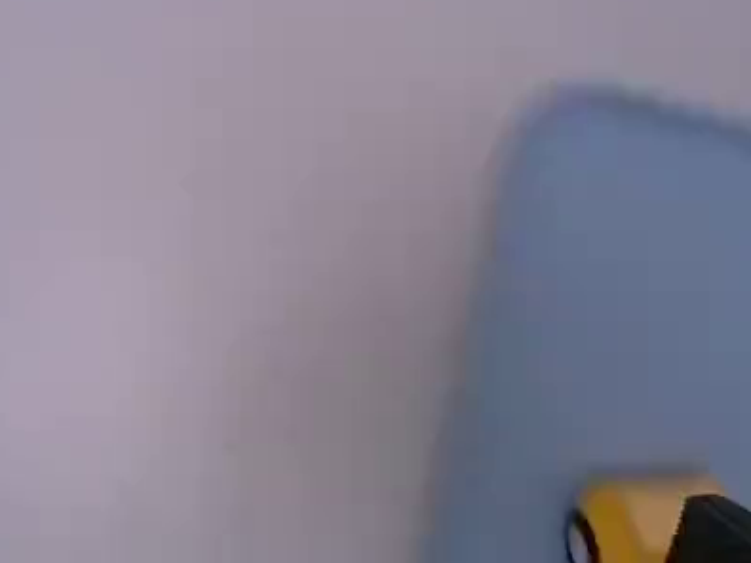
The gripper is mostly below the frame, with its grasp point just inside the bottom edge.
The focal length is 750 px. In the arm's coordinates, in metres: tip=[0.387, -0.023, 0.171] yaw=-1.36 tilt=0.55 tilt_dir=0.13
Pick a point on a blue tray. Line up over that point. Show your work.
Blue tray: pixel (700, 297)
Where the gripper would land: (298, 406)
Error right in the image ≈ 0.174 m
Error up in the image ≈ 0.043 m
Image right, in the arm's axes = (cos(yaw), sin(yaw)) = (cos(-1.36), sin(-1.36)) = (0.209, -0.978)
Image up, in the arm's axes = (-sin(yaw), cos(yaw)) = (0.978, 0.209)
Move = error right · image right + error up · image up = 0.174 · (0.209, -0.978) + 0.043 · (0.978, 0.209) = (0.078, -0.161) m
Goal = tip + move = (0.387, -0.023) + (0.078, -0.161) = (0.465, -0.184) m
Distance to move = √(0.078² + (-0.161)²) = 0.179 m
Lined up to begin with (within 0.02 m)? 0.179 ≥ 0.02, so no
